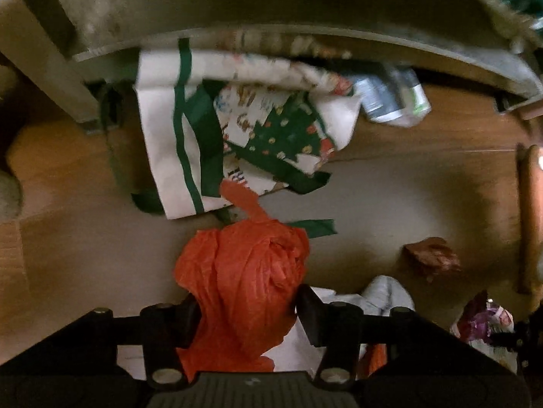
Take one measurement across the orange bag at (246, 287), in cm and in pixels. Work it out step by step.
True span ≈ 5.6 cm
Edge pixels: (174, 273), (293, 297)
Span in pixels = √((293 − 174)² + (297 − 273)²) = 121 px
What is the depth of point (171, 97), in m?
0.150
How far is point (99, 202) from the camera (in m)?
0.221
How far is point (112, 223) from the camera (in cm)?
22.3
